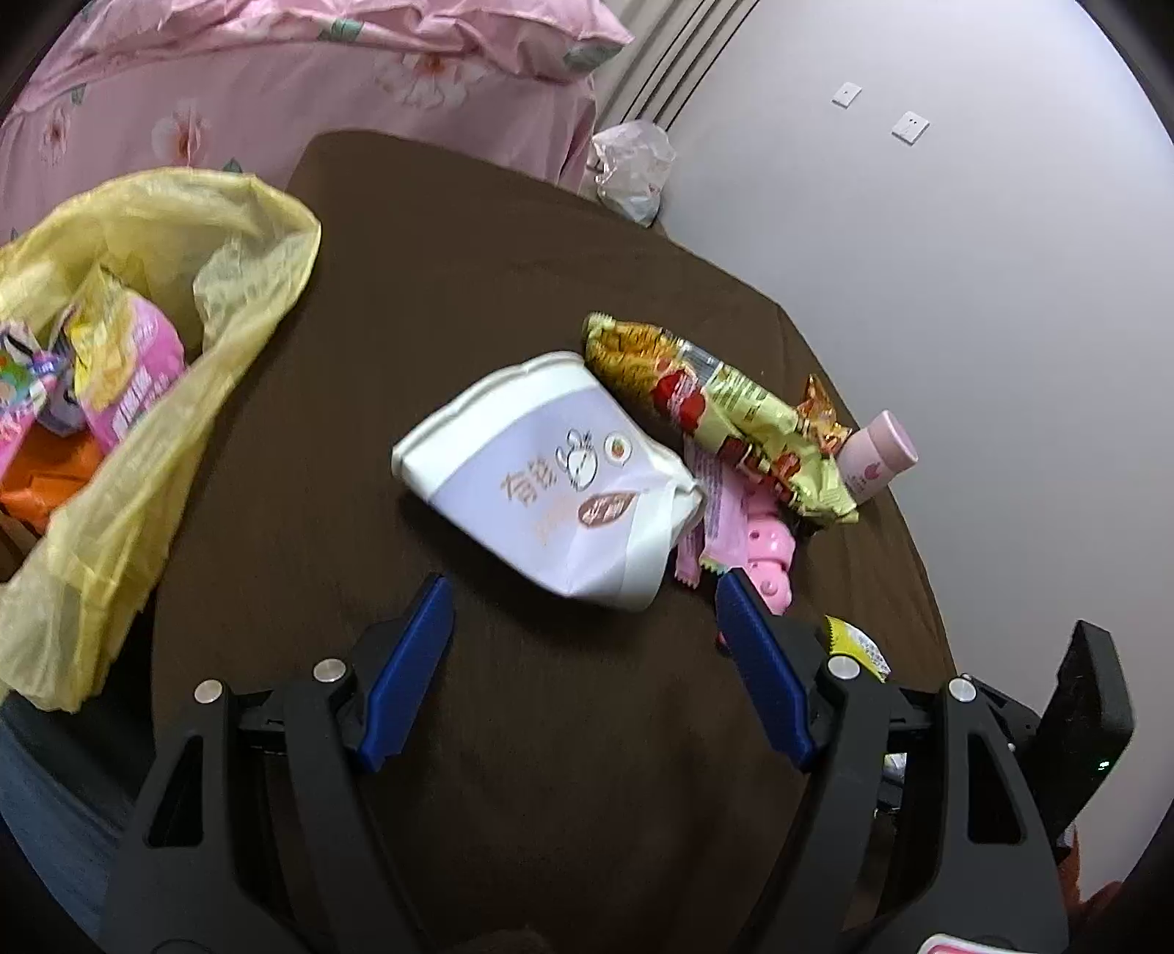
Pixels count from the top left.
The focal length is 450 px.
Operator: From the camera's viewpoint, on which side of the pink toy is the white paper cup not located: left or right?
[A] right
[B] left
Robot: [A] right
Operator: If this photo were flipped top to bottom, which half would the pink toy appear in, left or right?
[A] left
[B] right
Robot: [B] right
